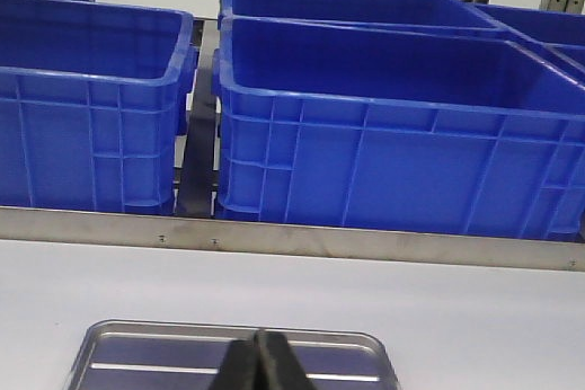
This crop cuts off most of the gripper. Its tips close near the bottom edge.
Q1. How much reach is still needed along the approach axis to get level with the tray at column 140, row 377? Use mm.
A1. 242 millimeters

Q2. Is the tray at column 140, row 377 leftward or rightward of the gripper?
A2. left

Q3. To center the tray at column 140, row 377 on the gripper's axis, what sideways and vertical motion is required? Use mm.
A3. left 83 millimeters; down 173 millimeters

